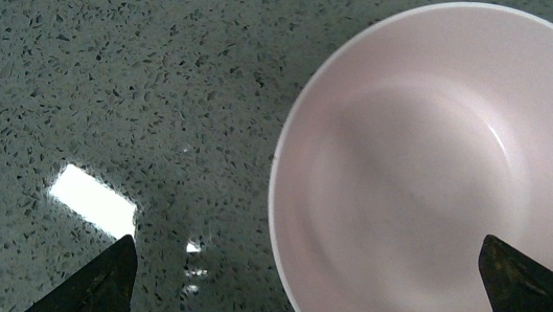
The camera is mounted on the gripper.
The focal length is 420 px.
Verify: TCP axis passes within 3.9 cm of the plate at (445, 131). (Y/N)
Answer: N
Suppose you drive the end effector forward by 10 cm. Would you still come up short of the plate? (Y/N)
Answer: N
